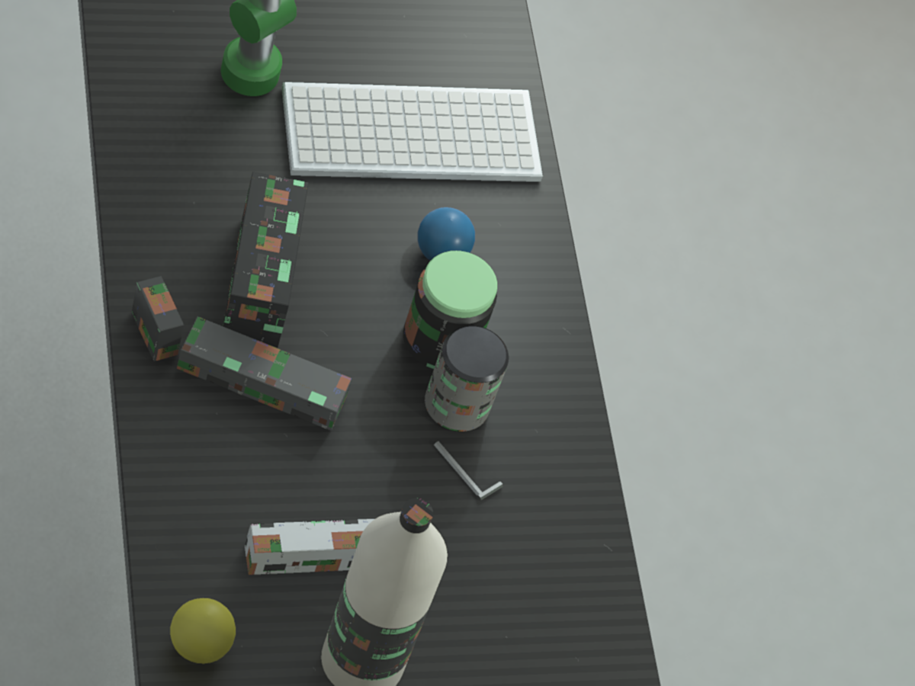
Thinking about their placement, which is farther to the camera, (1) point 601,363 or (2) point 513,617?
(1) point 601,363

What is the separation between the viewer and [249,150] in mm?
3217

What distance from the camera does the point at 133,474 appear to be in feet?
9.663

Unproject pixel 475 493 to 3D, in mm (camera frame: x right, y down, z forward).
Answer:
(20, 165, 3013)

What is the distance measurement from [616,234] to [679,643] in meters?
0.708

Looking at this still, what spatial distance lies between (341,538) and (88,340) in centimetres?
116.4

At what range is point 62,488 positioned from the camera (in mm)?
3822

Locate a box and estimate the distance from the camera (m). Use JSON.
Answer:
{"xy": [265, 258], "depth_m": 3.019}

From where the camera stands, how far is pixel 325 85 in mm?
3274

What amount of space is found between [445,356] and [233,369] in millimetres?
232

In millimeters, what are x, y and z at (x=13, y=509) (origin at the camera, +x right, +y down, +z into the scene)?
(-612, 229, 3789)

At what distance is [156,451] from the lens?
9.734 ft

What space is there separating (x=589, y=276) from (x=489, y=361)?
4.075ft

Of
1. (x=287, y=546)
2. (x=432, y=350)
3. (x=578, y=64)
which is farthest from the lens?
(x=578, y=64)

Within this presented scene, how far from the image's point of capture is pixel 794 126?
4457mm

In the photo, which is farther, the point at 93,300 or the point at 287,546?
the point at 93,300

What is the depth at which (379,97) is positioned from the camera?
3.277 metres

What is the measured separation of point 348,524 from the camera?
2.908 meters
